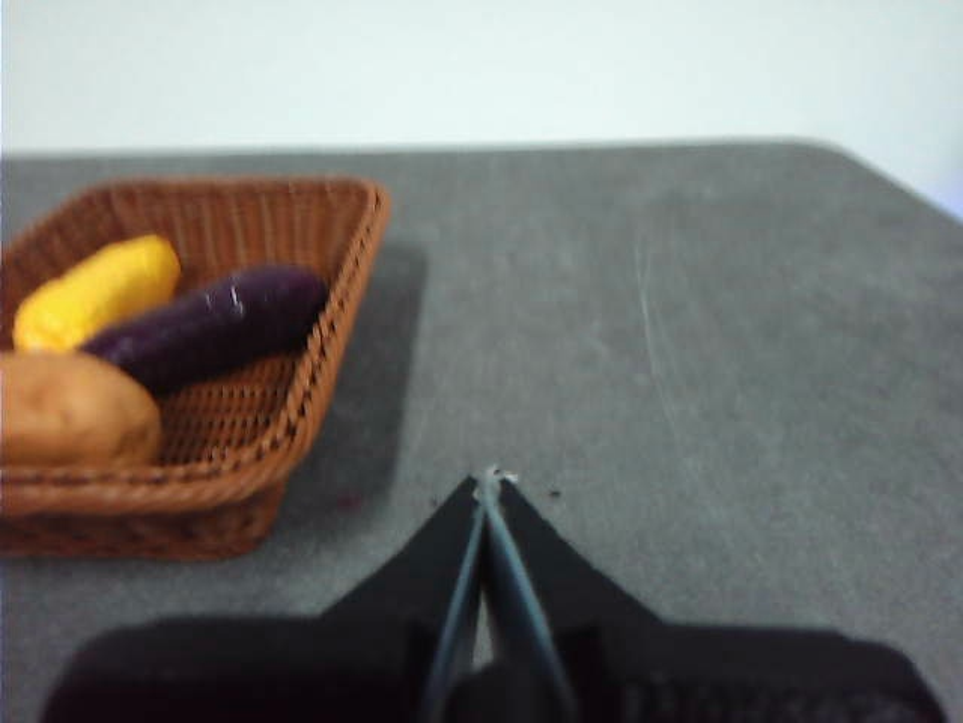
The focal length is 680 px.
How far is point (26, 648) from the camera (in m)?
0.23
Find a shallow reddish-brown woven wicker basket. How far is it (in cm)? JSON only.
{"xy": [238, 430], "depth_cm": 30.9}
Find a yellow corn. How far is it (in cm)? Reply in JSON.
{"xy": [131, 274], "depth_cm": 36.2}
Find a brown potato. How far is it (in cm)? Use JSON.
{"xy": [75, 410], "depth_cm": 24.2}
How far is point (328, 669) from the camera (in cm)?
5.3
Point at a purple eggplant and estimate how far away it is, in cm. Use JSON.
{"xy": [259, 312], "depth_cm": 33.3}
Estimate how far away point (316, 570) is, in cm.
26.0
